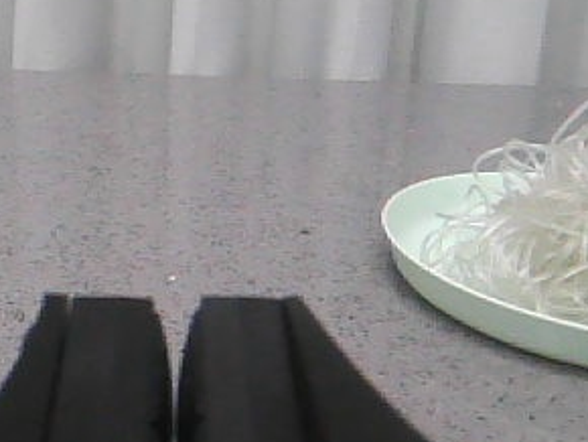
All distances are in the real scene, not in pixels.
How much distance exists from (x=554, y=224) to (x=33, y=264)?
212mm

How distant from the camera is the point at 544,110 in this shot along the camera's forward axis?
30.10 inches

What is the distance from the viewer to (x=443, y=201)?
1.647ft

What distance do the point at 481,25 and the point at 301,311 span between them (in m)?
0.749

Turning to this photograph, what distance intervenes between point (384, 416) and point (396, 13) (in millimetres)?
758

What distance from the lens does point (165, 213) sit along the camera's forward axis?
19.41 inches

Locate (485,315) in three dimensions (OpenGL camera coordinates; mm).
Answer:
(70, -34, -382)

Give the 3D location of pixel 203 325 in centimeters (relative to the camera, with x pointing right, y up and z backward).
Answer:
(-1.0, -1.2, -11.1)

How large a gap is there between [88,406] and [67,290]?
318 mm

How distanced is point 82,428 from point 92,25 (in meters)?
0.733

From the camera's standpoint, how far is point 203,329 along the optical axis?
0.110 m

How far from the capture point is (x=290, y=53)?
820 mm

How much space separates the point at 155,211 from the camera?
495 mm

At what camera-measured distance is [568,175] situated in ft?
1.302

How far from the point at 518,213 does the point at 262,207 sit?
15.5 centimetres

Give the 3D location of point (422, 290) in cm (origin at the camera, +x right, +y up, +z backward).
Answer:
(5.1, -2.7, -41.0)

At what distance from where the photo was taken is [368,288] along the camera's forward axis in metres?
0.430

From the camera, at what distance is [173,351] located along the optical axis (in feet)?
1.190
